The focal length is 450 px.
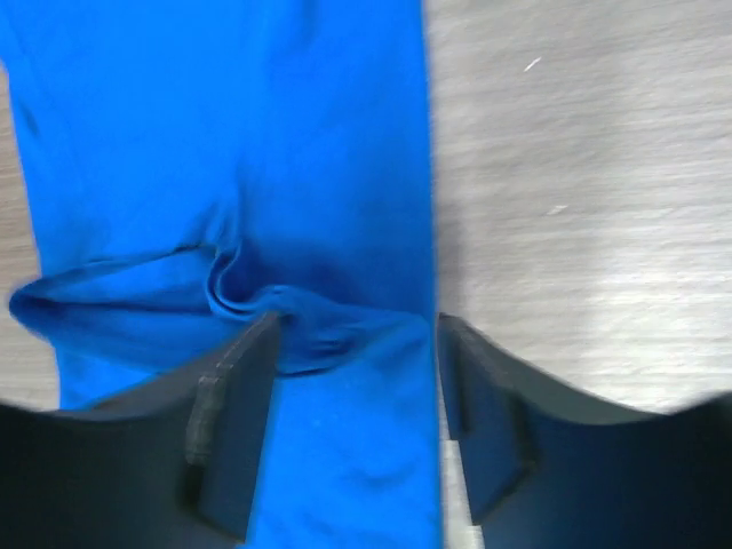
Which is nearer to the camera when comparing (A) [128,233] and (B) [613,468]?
(B) [613,468]

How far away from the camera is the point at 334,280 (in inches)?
8.60

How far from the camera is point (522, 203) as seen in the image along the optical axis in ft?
0.66

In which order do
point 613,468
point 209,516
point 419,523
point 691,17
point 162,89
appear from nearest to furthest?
point 613,468 → point 209,516 → point 691,17 → point 419,523 → point 162,89

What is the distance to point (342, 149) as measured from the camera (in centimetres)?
21.3

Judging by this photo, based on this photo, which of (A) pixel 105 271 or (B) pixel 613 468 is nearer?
(B) pixel 613 468

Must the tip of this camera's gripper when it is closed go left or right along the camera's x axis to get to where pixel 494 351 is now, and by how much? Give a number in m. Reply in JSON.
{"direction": "right", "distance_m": 0.034}

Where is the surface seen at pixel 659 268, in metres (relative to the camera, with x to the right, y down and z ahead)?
(0.123, -0.002, 0.187)

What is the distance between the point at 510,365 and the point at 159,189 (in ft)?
0.70

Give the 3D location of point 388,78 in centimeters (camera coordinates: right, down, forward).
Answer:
(0.9, -9.0, 20.6)

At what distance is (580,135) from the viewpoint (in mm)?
191

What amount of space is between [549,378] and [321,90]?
17.6cm

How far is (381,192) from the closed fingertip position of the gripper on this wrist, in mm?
83

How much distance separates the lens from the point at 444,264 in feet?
0.70

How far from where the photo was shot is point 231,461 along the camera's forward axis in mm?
95

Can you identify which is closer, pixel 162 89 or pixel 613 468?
pixel 613 468

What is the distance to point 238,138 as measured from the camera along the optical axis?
0.23 meters

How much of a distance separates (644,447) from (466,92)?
0.19 m

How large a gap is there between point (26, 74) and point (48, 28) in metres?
0.03

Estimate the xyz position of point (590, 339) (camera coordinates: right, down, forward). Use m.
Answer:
(0.099, 0.029, 0.197)

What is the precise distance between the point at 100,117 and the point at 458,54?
0.20 metres

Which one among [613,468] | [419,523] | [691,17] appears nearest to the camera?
[613,468]

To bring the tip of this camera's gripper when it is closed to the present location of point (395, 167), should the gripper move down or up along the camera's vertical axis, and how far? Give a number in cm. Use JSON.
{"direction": "up", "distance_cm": 6.7}

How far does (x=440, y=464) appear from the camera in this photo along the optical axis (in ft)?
0.72

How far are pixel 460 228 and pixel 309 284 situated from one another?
0.08 m

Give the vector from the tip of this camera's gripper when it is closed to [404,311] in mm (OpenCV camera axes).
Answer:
(20, 0, 62)

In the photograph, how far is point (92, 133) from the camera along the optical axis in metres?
0.25
